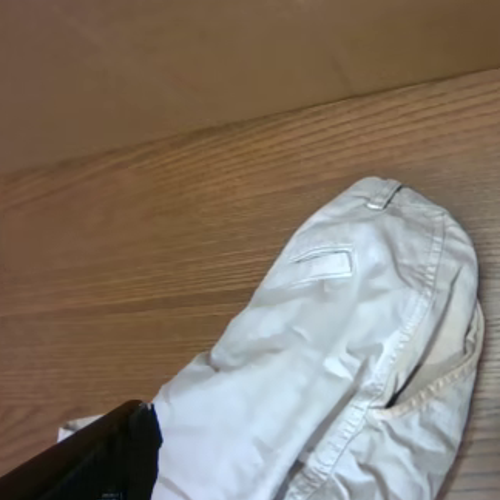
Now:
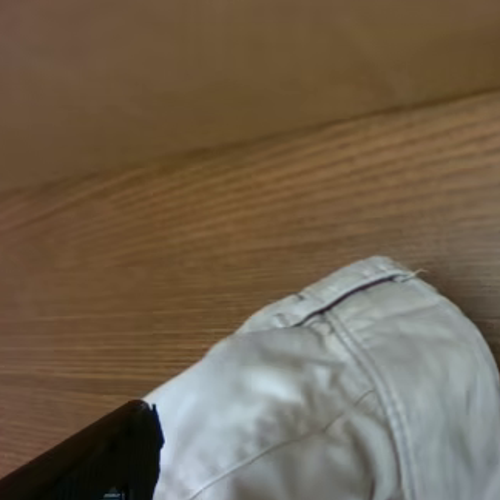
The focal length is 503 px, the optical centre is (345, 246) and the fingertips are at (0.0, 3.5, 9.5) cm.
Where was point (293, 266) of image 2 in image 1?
[288, 203]
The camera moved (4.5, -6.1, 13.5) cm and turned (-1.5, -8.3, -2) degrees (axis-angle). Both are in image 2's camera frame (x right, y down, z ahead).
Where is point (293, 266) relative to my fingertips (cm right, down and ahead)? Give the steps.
Same point in image 1: (288, 203)
Lens distortion: small
With the camera's turn undone = (288, 203) rotated by (1.5, 8.3, 2) degrees = (363, 189)
Disparity in y = 189 - 266 = -77 px
Pixels from centre = 189 - 246 = -57 px
Depth = (focal length × move down - pixels from centre × move ahead) / disparity = (503 × (-6.1) - (-57) × 13.5) / (-77) = (-3068.3 - (-769.5)) / (-77) = -2298.8 / (-77) = 29.9 cm
Right of the camera = (x - centre x) × depth / focal length = (293 - 345) × 29.9 / 503 = -3.1 cm
Down from the camera = (y - centre y) × depth / focal length = (266 - 246) × 29.9 / 503 = 1.2 cm
Offset = (right, down, depth) - fingertips = (-3.1, 1.2, 29.9) - (0.0, 3.5, 9.5) = (-3.1, -2.3, 20.4) cm
Between the fingers? no
